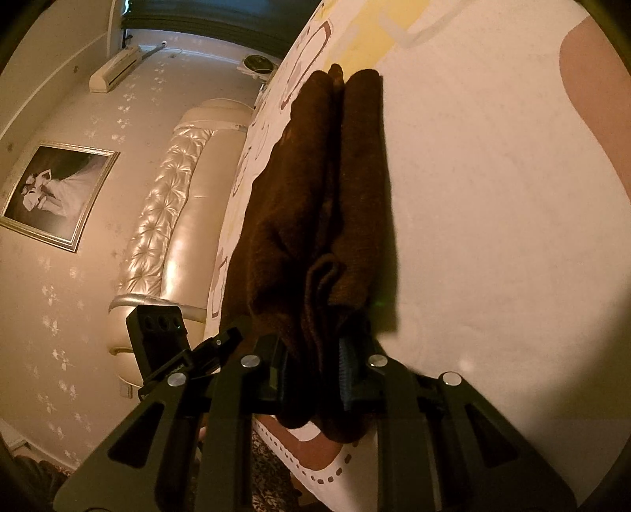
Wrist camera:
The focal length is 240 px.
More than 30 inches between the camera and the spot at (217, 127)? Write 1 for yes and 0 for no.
1
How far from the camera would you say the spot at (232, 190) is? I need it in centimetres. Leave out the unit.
117.9
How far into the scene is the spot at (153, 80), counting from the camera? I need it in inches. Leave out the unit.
60.5
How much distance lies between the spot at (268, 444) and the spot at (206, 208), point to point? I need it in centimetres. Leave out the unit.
123.0
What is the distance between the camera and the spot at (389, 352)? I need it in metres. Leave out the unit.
0.088
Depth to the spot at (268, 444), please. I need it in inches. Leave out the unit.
6.6
